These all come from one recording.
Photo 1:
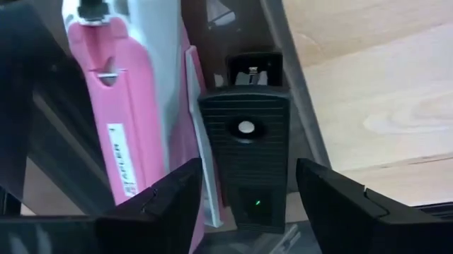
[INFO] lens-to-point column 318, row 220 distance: 3.3 in
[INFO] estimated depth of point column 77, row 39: 3.7 in
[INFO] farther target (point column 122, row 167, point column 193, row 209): point column 122, row 167
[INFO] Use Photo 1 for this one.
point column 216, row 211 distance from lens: 5.9 in
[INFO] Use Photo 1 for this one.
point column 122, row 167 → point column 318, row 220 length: 3.7 in
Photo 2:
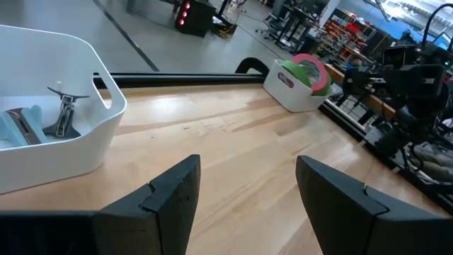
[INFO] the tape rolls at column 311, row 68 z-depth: 27.5 in
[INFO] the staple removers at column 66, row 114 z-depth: 10.1 in
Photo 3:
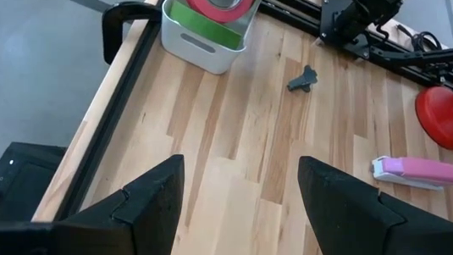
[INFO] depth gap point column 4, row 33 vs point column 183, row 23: 34.3 in
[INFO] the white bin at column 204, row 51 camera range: 17.3 in
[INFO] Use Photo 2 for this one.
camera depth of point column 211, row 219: 10.3 in
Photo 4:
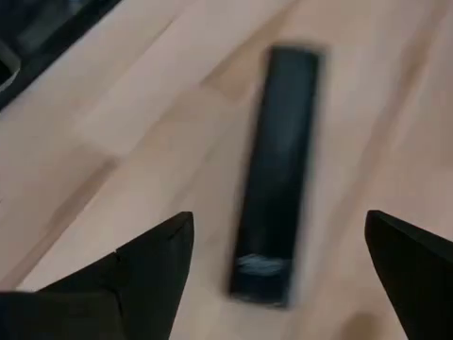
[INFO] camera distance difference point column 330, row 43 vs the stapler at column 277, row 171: 3.8 in
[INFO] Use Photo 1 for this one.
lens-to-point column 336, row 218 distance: 2.8 in
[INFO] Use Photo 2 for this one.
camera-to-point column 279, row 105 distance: 24.7 in
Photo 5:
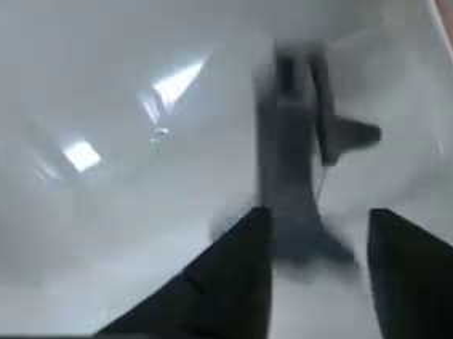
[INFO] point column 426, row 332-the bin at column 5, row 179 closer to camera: point column 426, row 332
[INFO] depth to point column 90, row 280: 9.1 in
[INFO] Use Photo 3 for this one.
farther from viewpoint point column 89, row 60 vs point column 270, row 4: point column 89, row 60
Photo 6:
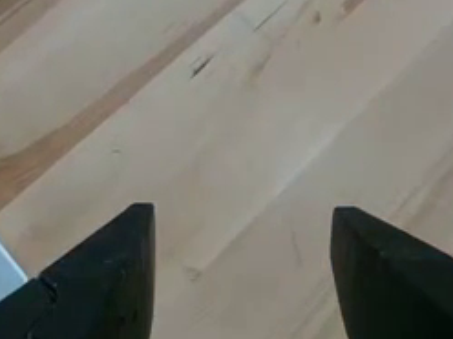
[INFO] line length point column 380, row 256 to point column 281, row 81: 9.7 in
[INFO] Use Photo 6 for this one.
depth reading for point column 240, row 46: 12.6 in
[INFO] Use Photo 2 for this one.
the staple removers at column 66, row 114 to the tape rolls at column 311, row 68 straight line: 25.4 in
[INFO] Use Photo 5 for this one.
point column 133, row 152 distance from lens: 7.7 in
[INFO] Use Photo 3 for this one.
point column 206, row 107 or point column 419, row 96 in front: point column 206, row 107
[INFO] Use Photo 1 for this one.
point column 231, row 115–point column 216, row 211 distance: 2.9 in
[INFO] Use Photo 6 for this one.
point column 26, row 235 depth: 11.1 in
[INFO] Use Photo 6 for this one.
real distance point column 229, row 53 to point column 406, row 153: 4.5 in
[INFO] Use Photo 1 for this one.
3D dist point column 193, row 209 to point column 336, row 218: 2.0 in
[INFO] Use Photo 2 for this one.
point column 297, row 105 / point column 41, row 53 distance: 21.3 in
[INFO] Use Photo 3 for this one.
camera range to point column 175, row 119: 17.2 in
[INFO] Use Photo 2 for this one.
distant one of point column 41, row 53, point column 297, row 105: point column 297, row 105
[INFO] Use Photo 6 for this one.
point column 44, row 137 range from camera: 11.4 in
